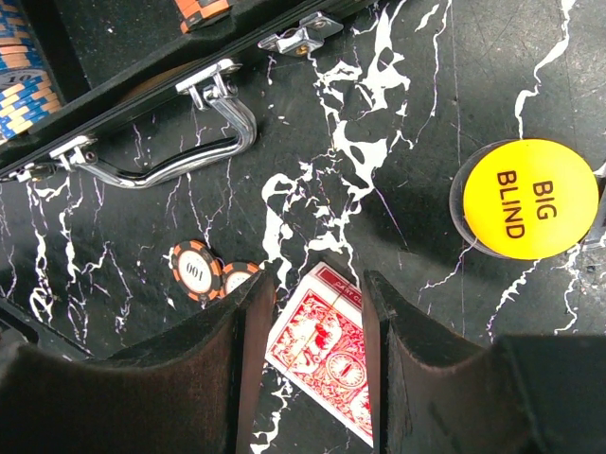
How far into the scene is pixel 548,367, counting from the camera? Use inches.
It's roughly 1.2 in from the lens.

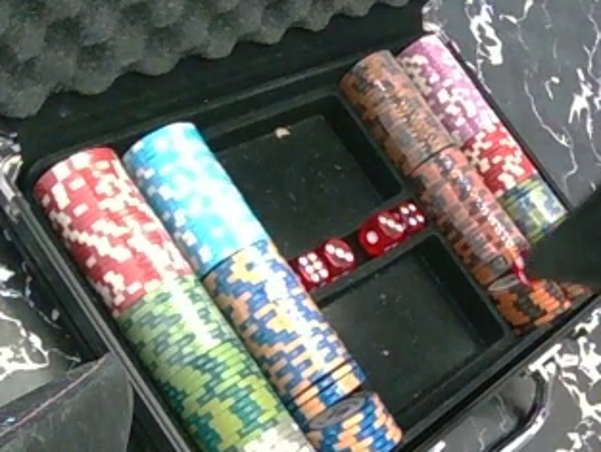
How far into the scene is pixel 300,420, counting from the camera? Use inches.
It's roughly 14.2 in from the lens.

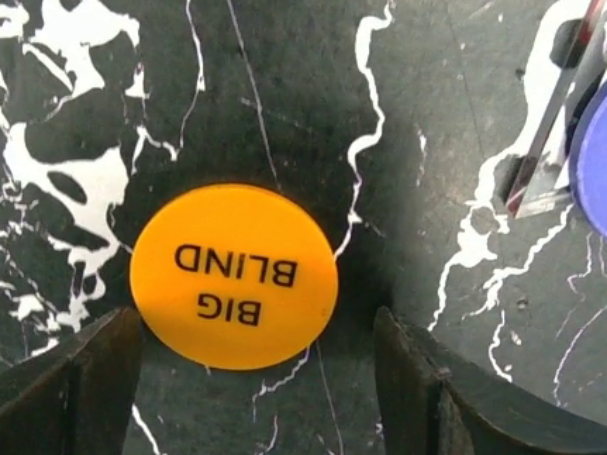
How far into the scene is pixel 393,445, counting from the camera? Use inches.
It's roughly 4.5 in from the lens.

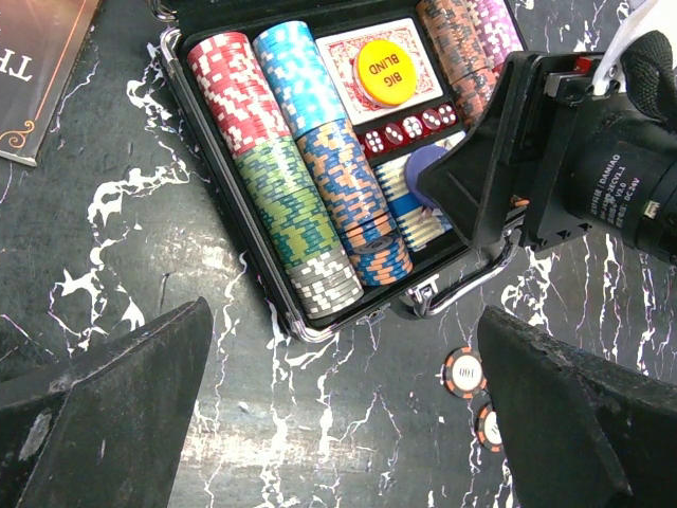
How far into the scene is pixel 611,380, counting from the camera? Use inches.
It's roughly 3.2 in from the lens.

